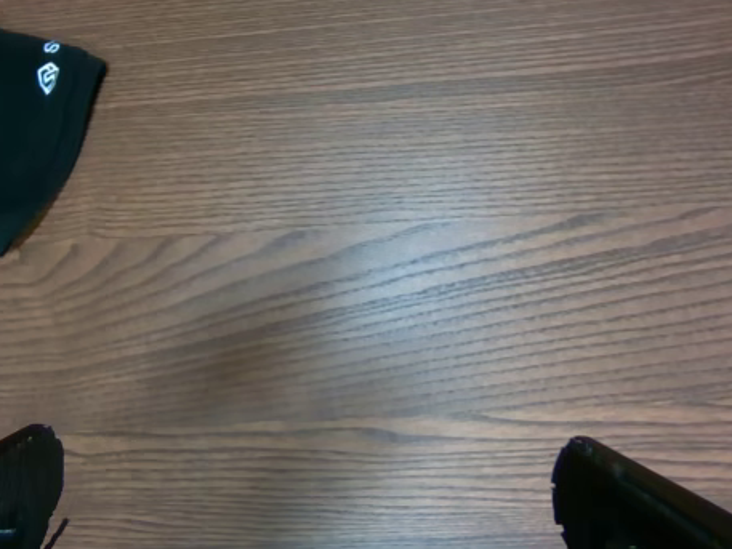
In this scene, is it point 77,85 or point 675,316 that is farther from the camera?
point 675,316

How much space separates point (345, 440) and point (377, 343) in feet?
0.21

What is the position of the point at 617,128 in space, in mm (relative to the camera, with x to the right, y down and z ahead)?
(161, -94, 351)

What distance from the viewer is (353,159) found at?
33.8cm

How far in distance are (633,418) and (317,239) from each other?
0.734ft

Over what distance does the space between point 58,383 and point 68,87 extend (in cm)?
19.2

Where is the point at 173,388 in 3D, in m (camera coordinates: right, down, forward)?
(-0.122, 0.072, 0.318)

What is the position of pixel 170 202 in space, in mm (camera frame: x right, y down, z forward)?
(-128, -47, 328)

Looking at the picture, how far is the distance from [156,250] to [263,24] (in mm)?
167

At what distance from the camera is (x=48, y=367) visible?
0.31 meters

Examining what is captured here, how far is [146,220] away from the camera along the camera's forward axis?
0.33 m

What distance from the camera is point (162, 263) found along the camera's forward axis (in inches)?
12.76

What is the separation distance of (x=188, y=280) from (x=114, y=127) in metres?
0.12

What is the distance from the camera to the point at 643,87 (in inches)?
13.95

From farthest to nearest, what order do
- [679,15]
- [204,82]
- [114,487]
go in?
[679,15], [204,82], [114,487]

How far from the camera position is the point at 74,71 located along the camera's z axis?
31.8cm

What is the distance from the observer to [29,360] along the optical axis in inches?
12.31

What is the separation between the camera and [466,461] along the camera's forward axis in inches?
12.87

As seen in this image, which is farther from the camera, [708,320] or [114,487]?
[708,320]

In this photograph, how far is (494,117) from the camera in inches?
13.64

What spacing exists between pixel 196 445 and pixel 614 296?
10.93 inches

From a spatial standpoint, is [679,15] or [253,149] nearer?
[253,149]

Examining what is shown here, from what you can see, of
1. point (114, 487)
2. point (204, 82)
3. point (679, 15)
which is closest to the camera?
point (114, 487)
